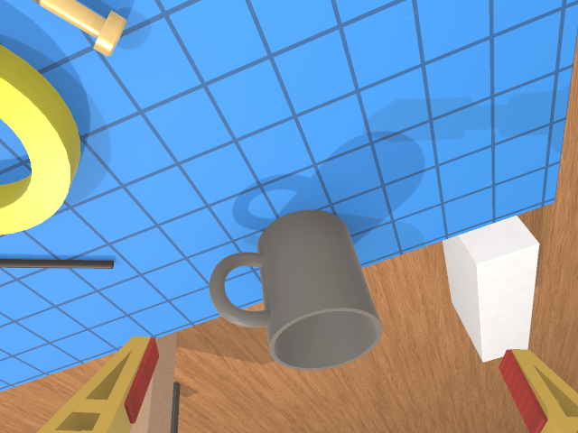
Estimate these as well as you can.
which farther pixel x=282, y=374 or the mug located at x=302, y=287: Pixel x=282, y=374.
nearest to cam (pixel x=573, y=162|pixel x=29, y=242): Pixel x=29, y=242.
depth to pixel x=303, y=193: 283 millimetres.
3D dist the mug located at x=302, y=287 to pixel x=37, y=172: 158 millimetres.
